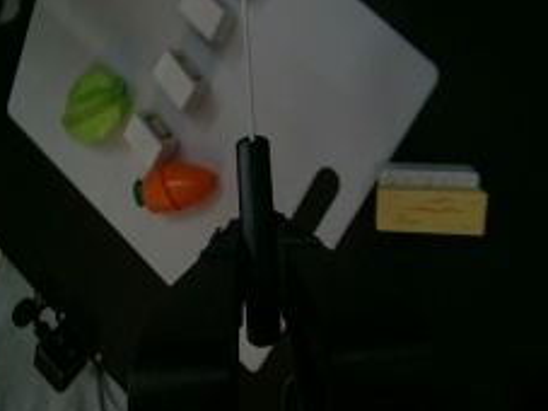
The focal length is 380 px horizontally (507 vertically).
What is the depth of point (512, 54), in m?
0.277
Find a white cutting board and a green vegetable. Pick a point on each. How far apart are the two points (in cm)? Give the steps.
White cutting board: at (339, 88), depth: about 31.6 cm
Green vegetable: at (97, 102), depth: about 35.0 cm
Gap in the image plane: about 21.4 cm
Depth gap = 35.0 - 31.6 = 3.4 cm
Distance = sqrt(gap in the image plane^2 + depth gap^2) = sqrt(21.4^2 + 3.4^2) = 21.7 cm
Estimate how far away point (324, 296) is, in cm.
8.8
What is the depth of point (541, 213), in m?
0.287
